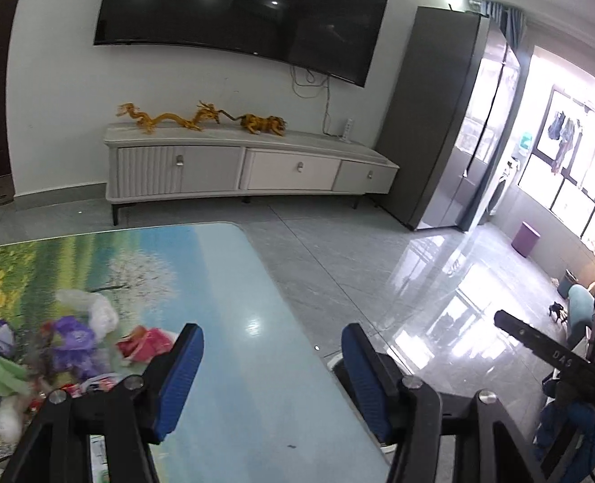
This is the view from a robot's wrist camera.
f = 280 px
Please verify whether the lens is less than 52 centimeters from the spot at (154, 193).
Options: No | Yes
No
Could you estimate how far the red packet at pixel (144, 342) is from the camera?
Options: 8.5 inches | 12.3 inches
8.5 inches
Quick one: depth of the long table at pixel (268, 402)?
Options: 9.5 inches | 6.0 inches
9.5 inches
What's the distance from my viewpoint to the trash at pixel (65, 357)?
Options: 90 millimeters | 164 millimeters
164 millimeters
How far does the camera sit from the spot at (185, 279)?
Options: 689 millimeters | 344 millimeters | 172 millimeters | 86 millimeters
344 millimeters
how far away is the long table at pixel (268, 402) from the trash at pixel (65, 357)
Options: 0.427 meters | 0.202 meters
0.202 meters
